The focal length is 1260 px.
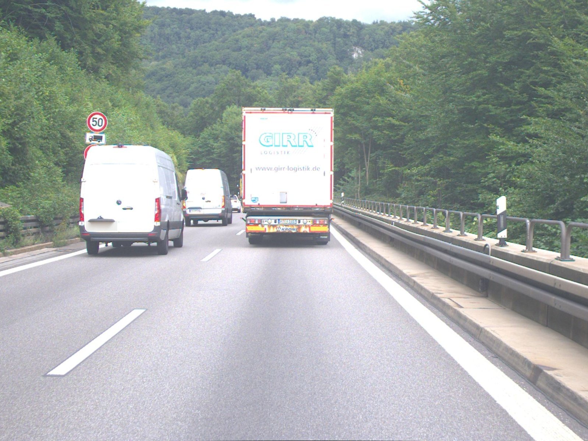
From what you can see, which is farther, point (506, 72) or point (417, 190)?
point (417, 190)

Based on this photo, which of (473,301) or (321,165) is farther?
(321,165)

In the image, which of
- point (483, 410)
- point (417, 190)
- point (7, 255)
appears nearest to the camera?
point (483, 410)

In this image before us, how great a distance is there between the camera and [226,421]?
8.57 meters

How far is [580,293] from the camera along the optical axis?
11438 millimetres

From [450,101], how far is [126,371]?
57.7 metres

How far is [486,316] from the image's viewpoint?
1478 centimetres

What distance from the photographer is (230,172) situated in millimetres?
57046

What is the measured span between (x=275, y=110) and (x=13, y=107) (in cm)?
698

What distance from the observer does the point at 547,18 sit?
54653 millimetres

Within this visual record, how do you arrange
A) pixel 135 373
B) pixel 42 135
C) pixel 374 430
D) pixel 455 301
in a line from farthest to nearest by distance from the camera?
pixel 42 135 > pixel 455 301 > pixel 135 373 > pixel 374 430

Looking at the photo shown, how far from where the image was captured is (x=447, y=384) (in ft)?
33.9

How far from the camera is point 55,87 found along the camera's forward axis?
44.5 meters

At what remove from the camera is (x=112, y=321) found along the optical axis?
15.2m

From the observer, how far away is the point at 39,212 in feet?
108

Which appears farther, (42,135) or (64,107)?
(64,107)

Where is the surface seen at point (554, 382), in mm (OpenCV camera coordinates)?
(2035, 1259, 9839)

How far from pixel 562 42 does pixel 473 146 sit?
7784 millimetres

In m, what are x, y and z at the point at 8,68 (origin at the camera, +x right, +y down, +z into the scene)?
(-8.45, -4.48, 37.32)

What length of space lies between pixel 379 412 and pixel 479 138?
59207 millimetres

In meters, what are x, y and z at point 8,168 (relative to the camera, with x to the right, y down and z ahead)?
(-7.69, -1.40, 33.95)

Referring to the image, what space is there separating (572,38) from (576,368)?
43322mm

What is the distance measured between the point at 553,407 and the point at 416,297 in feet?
32.0
